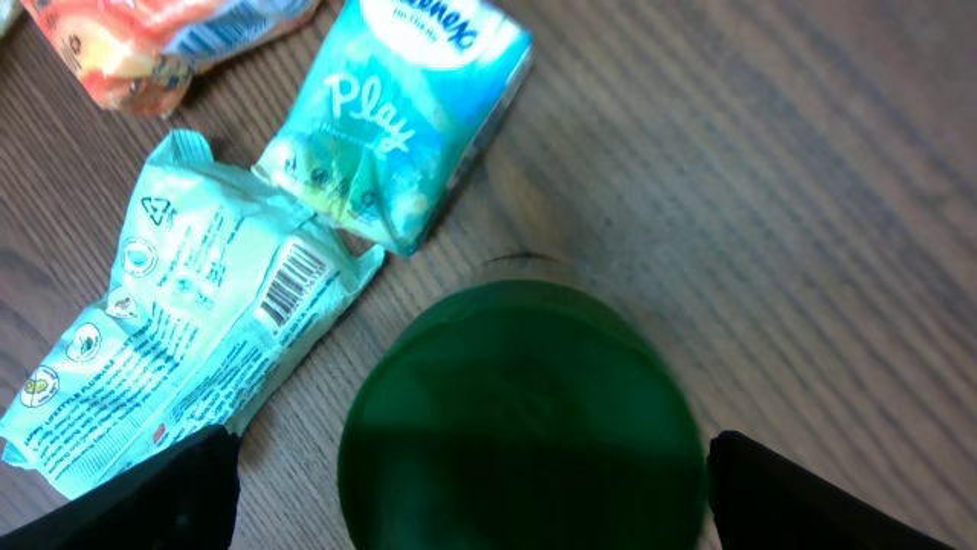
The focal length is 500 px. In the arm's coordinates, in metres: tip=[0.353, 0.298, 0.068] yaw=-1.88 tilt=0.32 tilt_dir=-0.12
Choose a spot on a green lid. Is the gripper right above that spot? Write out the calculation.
Green lid: at (521, 445)
Going straight down, the gripper lands at: (483, 454)
Error right in the image ~ 0.007 m
Error up in the image ~ 0.008 m
Image right, in the arm's axes = (cos(yaw), sin(yaw)) = (cos(-1.88), sin(-1.88)) = (-0.304, -0.953)
Image up, in the arm's axes = (-sin(yaw), cos(yaw)) = (0.953, -0.304)
Move = error right * image right + error up * image up = 0.007 * (-0.304, -0.953) + 0.008 * (0.953, -0.304) = (0.005, -0.009) m
Target = tip + move = (0.353, 0.298) + (0.005, -0.009) = (0.358, 0.289) m
Distance to move = sqrt(0.005**2 + (-0.009)**2) = 0.010 m
Lined up (within 0.02 m)? 0.010 < 0.02, so yes
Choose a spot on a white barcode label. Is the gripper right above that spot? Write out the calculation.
White barcode label: at (303, 268)
Going straight down, the gripper lands at: (483, 454)
Error right in the image ~ -0.059 m
Error up in the image ~ 0.030 m
Image right, in the arm's axes = (cos(yaw), sin(yaw)) = (cos(-1.88), sin(-1.88)) = (-0.304, -0.953)
Image up, in the arm's axes = (-sin(yaw), cos(yaw)) = (0.953, -0.304)
Move = error right * image right + error up * image up = -0.059 * (-0.304, -0.953) + 0.030 * (0.953, -0.304) = (0.047, 0.047) m
Target = tip + move = (0.353, 0.298) + (0.047, 0.047) = (0.400, 0.345) m
Distance to move = sqrt(0.047**2 + 0.047**2) = 0.066 m
Lined up (within 0.02 m)? 0.066 >= 0.02, so no
